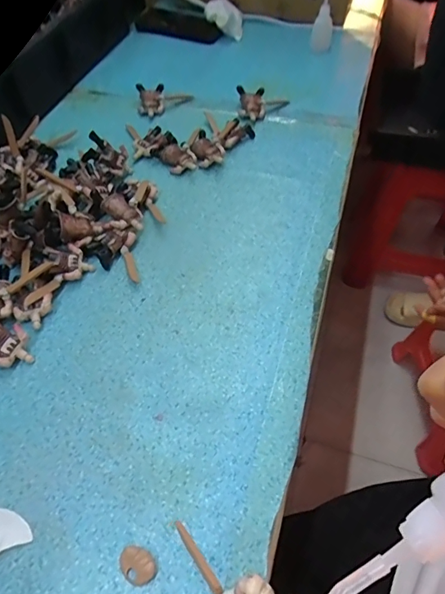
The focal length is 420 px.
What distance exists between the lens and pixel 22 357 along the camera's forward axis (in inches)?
14.22

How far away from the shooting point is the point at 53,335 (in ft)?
1.250

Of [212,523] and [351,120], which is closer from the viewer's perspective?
[212,523]

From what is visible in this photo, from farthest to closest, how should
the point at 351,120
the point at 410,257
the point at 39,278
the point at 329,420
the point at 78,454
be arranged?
the point at 410,257, the point at 329,420, the point at 351,120, the point at 39,278, the point at 78,454

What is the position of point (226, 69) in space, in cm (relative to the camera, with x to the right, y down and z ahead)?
(0.6, -35.1, 64.8)

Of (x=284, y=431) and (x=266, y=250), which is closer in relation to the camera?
(x=284, y=431)

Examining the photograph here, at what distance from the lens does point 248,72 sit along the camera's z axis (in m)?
0.633

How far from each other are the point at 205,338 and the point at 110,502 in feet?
0.493

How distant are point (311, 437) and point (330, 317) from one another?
34.3 cm

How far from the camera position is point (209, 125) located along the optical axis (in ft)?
1.831

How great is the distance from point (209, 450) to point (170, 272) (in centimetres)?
18.0

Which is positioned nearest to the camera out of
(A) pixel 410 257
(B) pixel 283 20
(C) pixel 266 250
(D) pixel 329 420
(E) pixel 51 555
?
(E) pixel 51 555

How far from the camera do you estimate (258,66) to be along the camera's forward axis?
0.642m

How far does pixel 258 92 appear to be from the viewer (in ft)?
1.896

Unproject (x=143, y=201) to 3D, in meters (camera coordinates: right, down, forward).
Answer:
(-0.087, -0.106, 0.464)

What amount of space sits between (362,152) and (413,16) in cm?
30.4

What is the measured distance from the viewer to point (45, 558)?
278 mm

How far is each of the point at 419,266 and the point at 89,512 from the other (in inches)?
43.44

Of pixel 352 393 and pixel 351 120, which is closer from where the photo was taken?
pixel 351 120

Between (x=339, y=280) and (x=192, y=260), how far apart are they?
931 millimetres

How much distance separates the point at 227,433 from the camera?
1.081 ft

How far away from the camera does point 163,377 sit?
1.173ft

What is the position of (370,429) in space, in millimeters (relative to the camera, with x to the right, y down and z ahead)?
(376, 336, 1063)
